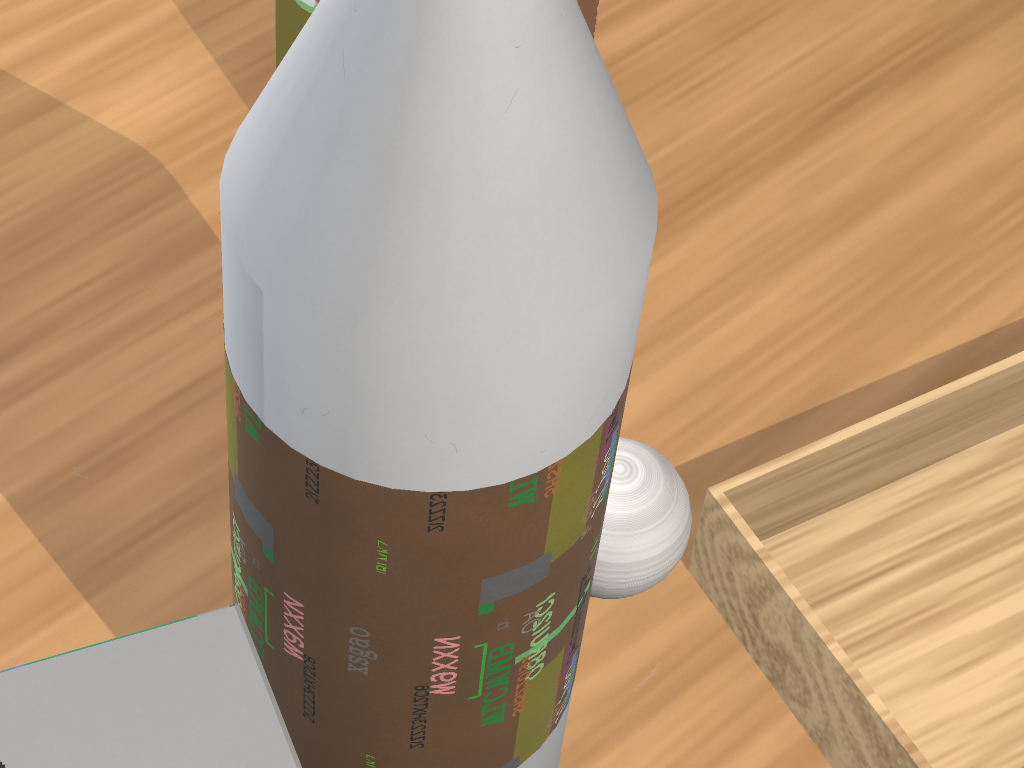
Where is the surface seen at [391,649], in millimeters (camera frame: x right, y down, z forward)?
(-23, 51, 437)

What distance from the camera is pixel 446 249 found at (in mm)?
360

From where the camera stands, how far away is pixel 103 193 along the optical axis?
641mm

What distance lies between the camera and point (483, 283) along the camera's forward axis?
36.4 centimetres

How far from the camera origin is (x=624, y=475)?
1.777 ft

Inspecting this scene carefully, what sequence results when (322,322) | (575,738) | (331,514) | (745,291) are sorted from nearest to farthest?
1. (322,322)
2. (331,514)
3. (575,738)
4. (745,291)

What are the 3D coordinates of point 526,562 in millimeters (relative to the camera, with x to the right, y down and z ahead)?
(3, 33, 423)

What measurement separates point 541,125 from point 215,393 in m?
0.260

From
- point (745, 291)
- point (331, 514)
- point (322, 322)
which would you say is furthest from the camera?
point (745, 291)

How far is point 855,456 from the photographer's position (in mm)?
571

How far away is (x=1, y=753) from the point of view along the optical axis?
297mm

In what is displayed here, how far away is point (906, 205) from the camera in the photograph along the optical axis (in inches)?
26.08

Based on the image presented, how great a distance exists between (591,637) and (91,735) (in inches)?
10.65

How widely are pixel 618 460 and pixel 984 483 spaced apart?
0.111 m

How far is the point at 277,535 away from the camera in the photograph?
1.397 ft

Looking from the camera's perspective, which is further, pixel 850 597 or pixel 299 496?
pixel 850 597

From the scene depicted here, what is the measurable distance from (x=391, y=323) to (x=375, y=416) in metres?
0.022

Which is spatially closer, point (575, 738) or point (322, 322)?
point (322, 322)

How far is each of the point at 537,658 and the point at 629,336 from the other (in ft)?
0.286

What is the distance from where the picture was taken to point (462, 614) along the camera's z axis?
0.429 meters

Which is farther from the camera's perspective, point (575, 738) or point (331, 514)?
point (575, 738)

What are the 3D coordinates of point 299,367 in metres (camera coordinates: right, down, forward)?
(-0.036, -0.003, 0.382)

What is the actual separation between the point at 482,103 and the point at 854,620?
25.4 cm
